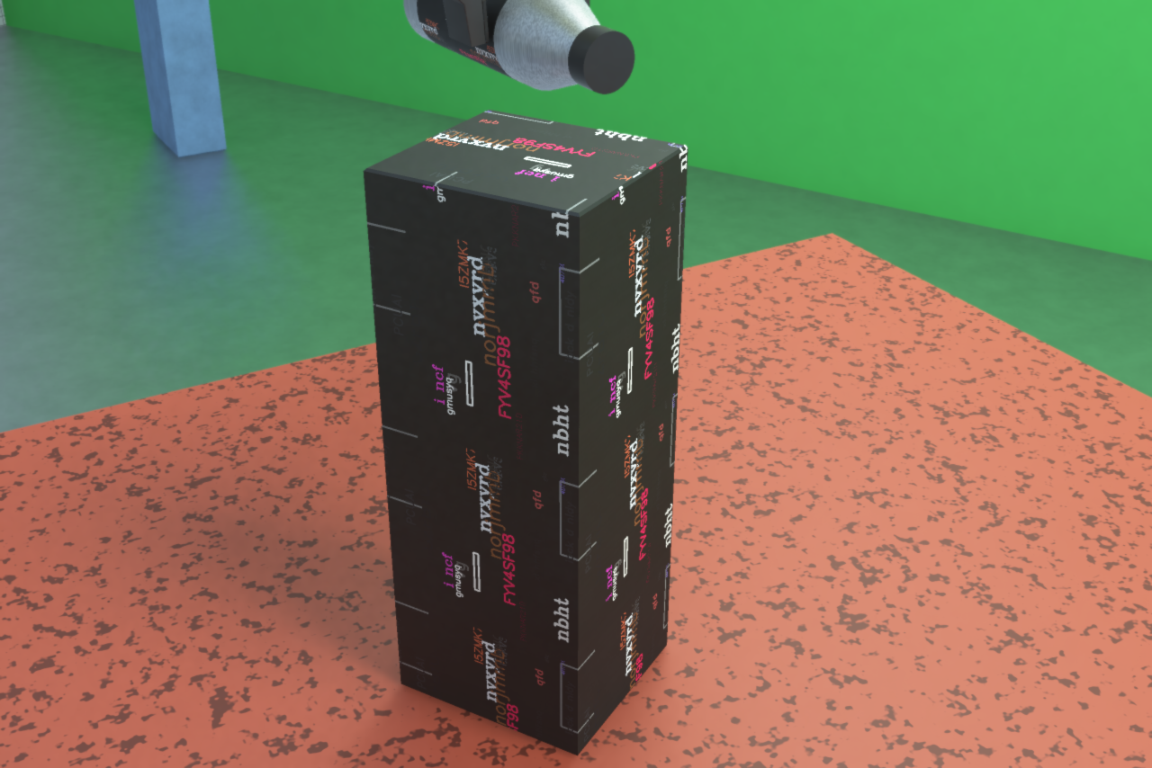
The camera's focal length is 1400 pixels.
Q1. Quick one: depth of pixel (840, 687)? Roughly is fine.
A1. About 506 millimetres from the camera.

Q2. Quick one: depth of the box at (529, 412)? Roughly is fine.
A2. About 420 millimetres from the camera.

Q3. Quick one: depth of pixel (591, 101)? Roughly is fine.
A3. About 3299 millimetres from the camera.

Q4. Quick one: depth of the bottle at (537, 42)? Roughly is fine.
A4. About 671 millimetres from the camera.

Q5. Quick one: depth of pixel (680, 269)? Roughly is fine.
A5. About 451 millimetres from the camera.

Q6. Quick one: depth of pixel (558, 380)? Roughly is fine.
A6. About 409 millimetres from the camera.

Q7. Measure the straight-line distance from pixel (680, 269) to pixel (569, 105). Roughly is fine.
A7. ~2955 millimetres

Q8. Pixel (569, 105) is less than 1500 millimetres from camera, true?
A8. nope

